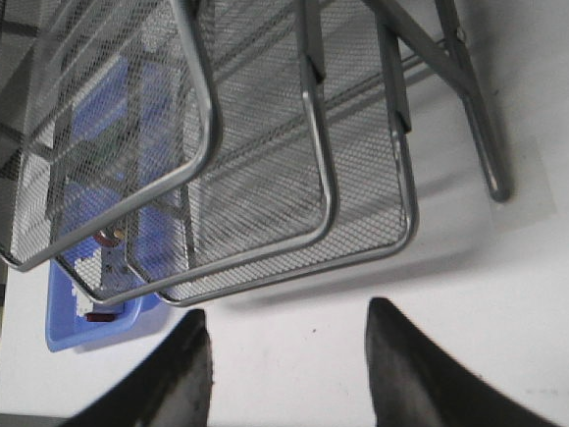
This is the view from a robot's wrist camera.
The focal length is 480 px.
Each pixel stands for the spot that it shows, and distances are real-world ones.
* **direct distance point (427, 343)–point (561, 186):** 7.1 in.
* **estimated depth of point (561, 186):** 9.1 in.
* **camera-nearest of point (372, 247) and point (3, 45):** Point (372, 247).
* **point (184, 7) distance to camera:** 5.6 in.
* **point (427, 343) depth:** 3.6 in.
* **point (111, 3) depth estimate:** 10.6 in.
